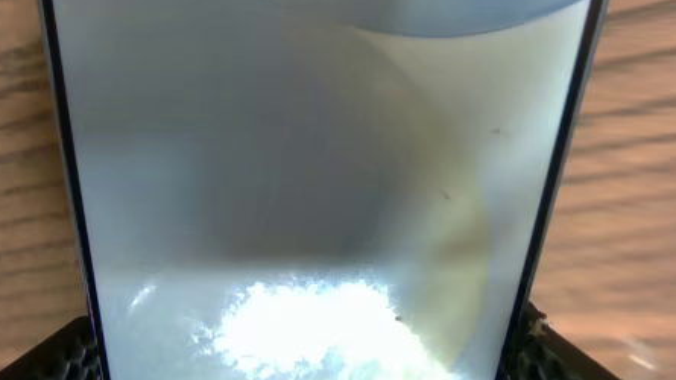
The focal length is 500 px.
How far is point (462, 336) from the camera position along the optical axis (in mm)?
91

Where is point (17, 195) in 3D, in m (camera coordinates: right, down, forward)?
(-0.070, 0.001, 0.101)

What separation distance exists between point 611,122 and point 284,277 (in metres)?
0.073

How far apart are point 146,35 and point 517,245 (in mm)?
66

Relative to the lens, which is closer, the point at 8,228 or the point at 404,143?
the point at 404,143

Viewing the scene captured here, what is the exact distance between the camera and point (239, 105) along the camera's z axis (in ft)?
0.238

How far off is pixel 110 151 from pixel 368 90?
0.133 ft

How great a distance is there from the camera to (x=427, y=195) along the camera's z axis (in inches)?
3.14

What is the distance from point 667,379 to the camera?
5.64 inches

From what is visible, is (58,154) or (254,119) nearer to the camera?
(254,119)

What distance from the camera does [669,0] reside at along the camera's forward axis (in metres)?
0.094

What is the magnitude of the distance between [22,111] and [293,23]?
0.062 metres

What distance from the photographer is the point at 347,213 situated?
0.262 feet

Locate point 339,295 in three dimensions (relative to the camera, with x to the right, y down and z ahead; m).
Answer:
(0.000, 0.018, 0.086)

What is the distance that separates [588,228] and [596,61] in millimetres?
39

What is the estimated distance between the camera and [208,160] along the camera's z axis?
75 millimetres

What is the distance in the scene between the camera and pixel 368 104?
0.074 metres

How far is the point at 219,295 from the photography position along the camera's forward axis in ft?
0.275

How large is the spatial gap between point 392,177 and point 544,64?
27 mm

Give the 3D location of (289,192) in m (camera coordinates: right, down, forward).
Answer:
(-0.008, 0.000, 0.078)

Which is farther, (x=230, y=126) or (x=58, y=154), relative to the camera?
(x=58, y=154)
